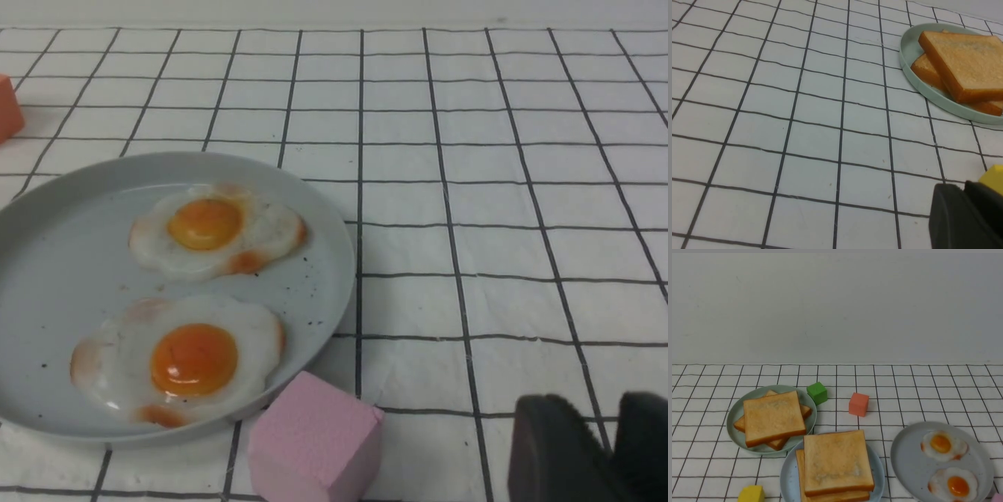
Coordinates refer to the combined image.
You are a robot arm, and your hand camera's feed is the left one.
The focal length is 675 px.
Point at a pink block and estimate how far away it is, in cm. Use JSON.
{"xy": [313, 448], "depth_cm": 22.2}
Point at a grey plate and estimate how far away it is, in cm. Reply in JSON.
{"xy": [30, 285], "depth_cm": 32.6}
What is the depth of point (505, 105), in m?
0.442
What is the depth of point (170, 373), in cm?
27.5
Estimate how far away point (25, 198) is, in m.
0.348
